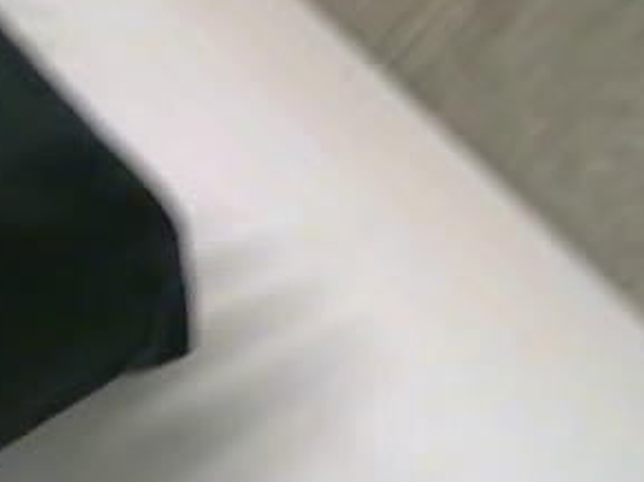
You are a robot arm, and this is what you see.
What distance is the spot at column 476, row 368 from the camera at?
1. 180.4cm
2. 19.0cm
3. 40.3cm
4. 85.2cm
3.
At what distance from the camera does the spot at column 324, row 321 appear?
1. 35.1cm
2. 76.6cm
1.
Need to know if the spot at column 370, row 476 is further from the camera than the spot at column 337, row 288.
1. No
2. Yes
1.
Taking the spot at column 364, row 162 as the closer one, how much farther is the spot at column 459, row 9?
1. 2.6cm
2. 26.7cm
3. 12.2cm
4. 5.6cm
3.
